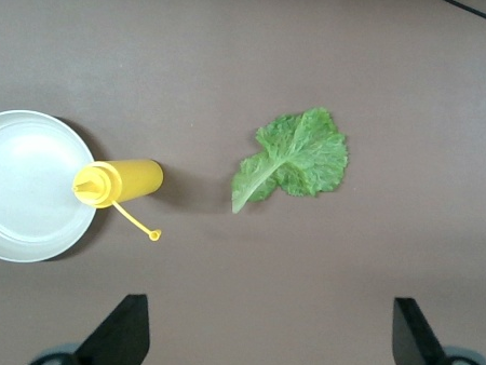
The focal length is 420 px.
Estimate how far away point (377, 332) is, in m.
0.571
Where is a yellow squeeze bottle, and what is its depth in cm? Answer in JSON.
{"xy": [103, 185], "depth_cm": 41.0}
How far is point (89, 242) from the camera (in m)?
0.566
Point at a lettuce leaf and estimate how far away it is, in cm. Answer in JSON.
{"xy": [302, 159], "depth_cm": 54.4}
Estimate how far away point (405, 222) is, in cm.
56.7
